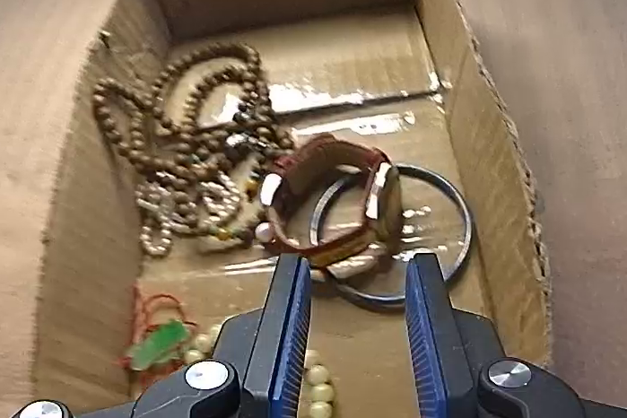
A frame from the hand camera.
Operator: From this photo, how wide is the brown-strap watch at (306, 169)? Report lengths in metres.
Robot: 0.06 m
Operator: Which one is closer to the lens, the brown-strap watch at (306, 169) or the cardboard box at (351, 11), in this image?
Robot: the brown-strap watch
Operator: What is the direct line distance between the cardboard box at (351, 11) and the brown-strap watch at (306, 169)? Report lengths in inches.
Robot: 5 in
